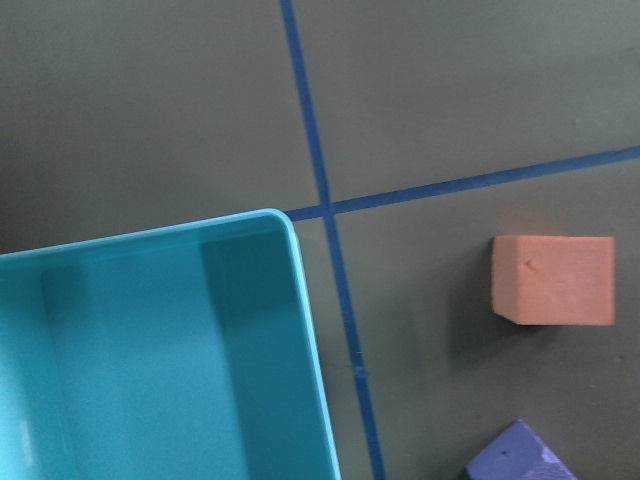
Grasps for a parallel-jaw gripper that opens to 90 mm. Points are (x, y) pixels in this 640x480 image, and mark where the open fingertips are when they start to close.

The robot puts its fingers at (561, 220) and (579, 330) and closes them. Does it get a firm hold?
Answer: Yes

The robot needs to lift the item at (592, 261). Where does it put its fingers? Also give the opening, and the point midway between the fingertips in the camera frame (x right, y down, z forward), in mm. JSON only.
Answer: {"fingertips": [[517, 223], [537, 327]], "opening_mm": 78, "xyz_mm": [152, 24, 343]}

